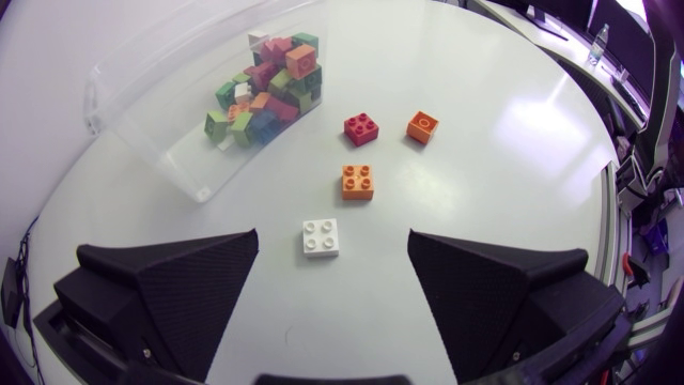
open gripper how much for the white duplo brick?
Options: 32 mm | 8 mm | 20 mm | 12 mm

32 mm

